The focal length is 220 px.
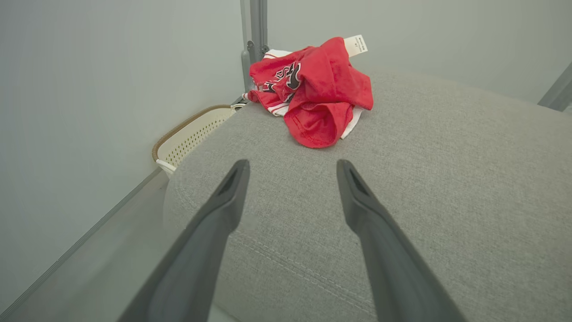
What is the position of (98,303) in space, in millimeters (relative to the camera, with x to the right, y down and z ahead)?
(-386, 308, 427)

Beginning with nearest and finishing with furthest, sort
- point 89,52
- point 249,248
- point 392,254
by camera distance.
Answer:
point 392,254
point 249,248
point 89,52

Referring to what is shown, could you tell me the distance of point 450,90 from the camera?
38.7 cm

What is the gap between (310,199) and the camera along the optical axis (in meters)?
0.227

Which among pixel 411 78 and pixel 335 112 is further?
pixel 411 78

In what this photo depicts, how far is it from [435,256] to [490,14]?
2.420 feet

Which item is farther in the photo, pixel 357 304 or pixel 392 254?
pixel 357 304

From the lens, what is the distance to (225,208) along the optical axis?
79mm

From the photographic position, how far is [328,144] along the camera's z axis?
263mm

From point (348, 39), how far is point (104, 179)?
552mm

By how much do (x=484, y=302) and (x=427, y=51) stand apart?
0.741 metres

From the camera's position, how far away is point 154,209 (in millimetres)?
585

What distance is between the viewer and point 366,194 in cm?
8.4

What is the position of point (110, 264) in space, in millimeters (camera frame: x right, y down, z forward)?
(-405, 255, 490)

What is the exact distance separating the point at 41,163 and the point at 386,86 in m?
0.612

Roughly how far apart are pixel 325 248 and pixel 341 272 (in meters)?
0.023

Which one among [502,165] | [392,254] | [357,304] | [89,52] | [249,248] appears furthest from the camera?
[89,52]

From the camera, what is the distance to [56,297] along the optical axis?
1.360 feet

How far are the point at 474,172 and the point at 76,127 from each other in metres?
0.620

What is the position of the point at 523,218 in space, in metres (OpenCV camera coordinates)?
(0.236, 0.063, 0.204)

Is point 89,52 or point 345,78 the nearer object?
point 345,78

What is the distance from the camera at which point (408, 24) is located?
66.1 centimetres

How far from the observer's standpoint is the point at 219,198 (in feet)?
0.267
